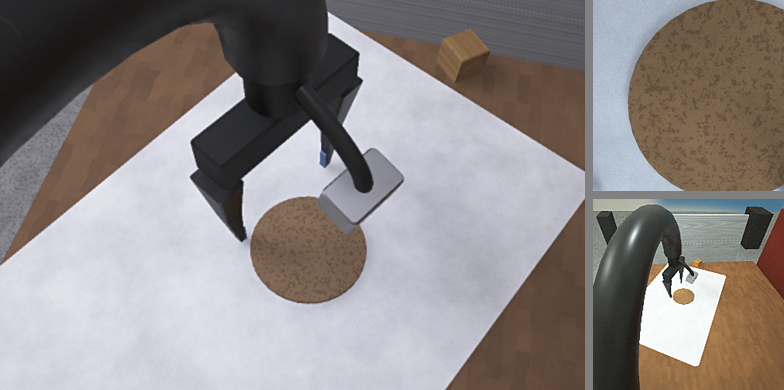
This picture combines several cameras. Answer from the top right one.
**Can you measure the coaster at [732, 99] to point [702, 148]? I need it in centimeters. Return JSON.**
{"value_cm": 2.9}

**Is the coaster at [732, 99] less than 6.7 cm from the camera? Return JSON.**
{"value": false}

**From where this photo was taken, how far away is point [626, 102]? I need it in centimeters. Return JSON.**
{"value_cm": 10.2}

